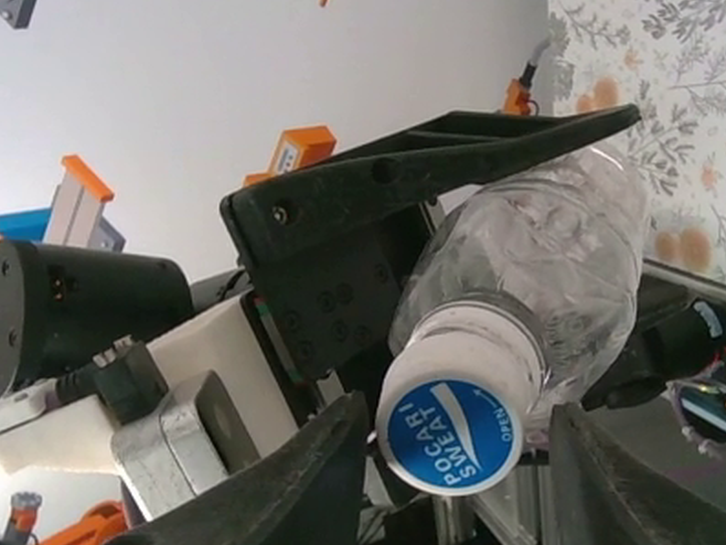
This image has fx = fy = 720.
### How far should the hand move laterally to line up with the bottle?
right by 1.3 centimeters

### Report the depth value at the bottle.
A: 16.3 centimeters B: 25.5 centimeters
A: 16.3 centimeters

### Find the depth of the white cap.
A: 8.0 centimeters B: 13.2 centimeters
B: 13.2 centimeters

